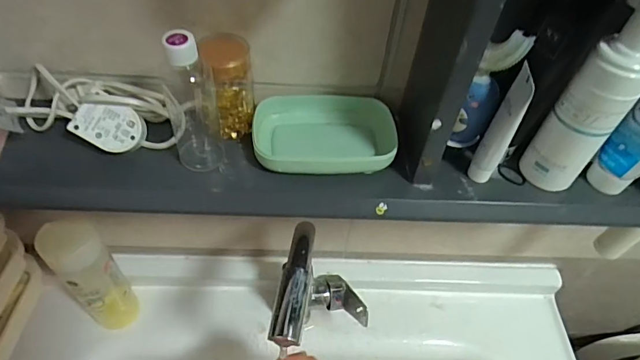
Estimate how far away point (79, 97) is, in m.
0.359
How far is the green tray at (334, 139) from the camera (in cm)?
40.0
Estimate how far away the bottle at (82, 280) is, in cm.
55.6
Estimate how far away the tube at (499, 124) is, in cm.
35.1
